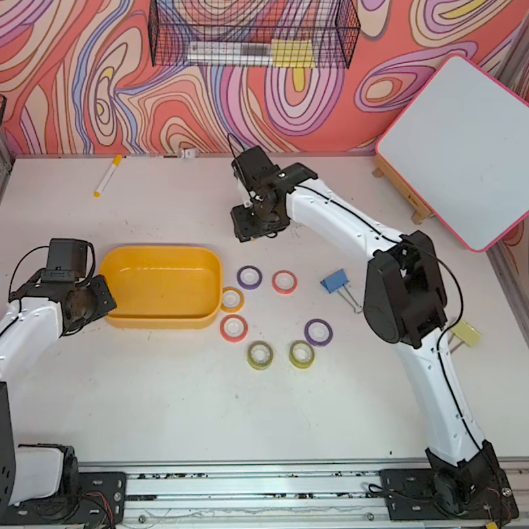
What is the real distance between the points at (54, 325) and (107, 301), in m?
0.21
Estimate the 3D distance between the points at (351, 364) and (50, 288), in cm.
58.0
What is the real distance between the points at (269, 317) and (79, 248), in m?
0.41
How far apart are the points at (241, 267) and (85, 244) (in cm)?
37.7
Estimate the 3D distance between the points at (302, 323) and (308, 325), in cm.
1.3
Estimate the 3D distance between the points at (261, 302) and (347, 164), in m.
0.46
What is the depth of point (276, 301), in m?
0.97
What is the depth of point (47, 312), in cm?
59.7
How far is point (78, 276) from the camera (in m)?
0.73
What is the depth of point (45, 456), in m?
0.62
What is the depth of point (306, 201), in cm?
70.2
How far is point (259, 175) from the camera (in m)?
0.81
